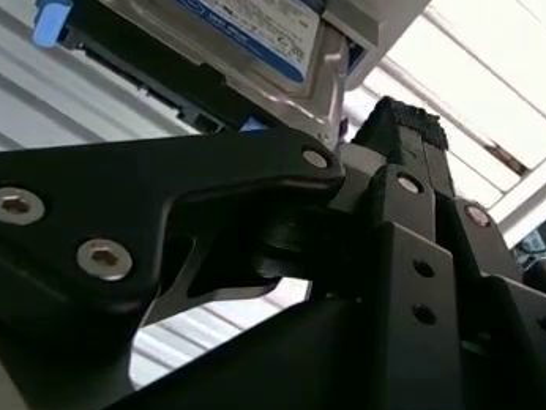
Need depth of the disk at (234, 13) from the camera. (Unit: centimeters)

The disk at (234, 13) sits about 25.2 cm away.

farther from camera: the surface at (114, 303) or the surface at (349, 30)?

The surface at (349, 30), I'd say.

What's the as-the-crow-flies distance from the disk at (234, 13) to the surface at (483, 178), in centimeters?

Looks like 22.0 cm.

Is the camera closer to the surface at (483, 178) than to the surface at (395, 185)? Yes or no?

no

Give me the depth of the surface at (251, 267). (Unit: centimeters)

Roughly 10.9 cm from the viewpoint.

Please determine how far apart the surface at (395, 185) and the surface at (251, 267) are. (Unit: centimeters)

The distance is about 3.1 cm.

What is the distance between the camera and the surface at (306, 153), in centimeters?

Around 11.3 cm.

